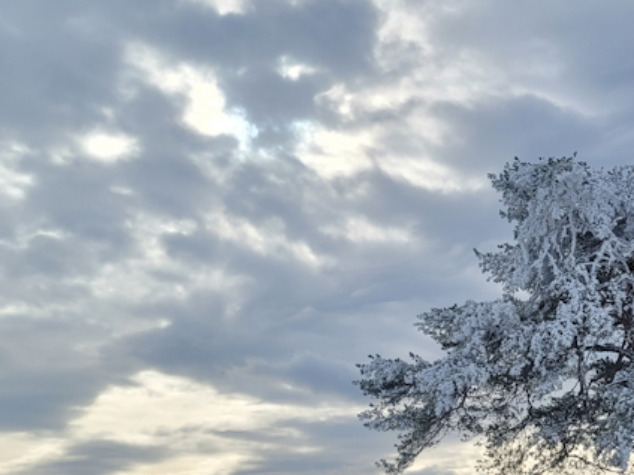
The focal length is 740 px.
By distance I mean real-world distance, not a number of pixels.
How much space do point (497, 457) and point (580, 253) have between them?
6.49 metres

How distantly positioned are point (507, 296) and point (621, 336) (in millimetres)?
3552

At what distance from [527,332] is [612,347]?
2.39 meters

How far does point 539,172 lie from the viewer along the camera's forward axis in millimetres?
20854

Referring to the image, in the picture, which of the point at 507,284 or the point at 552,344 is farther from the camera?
the point at 507,284

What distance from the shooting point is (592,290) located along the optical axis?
1801 cm

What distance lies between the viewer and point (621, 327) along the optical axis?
60.7ft

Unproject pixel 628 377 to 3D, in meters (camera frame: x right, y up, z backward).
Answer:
(7.79, -3.52, -17.28)

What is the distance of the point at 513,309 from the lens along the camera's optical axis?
1932 cm

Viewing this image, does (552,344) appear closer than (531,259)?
Yes

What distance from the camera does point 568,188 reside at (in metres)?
19.8

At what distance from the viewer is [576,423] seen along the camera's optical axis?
1947cm

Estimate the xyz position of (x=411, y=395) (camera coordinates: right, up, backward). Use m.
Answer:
(2.60, -4.23, -19.56)

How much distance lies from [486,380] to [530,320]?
232 centimetres

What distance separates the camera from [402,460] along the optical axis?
20.6 m

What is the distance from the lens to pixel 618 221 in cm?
2004

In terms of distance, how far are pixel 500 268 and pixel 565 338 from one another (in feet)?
16.9

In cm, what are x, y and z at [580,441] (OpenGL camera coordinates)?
(742, -577, -1966)

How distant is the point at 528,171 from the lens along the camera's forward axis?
21.1m

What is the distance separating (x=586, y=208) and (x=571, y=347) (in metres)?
4.09
